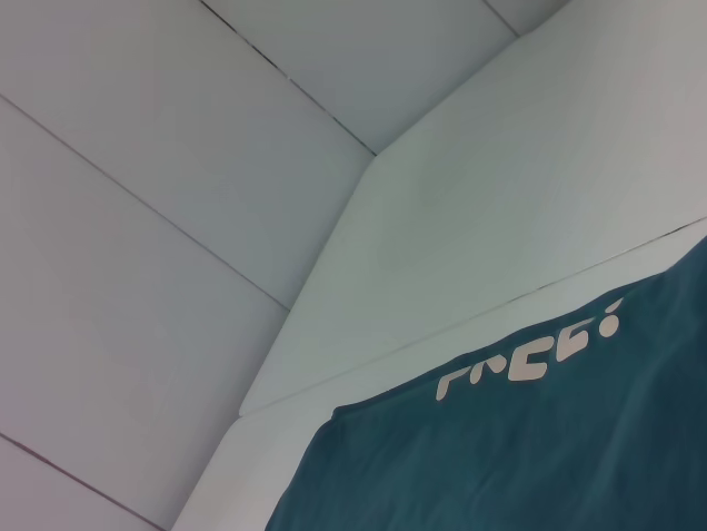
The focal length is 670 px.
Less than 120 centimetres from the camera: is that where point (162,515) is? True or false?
true
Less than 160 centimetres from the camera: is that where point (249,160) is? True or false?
true
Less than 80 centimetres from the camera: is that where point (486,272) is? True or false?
true
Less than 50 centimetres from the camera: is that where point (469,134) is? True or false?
false
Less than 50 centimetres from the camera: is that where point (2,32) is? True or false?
false
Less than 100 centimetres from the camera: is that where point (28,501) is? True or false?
true
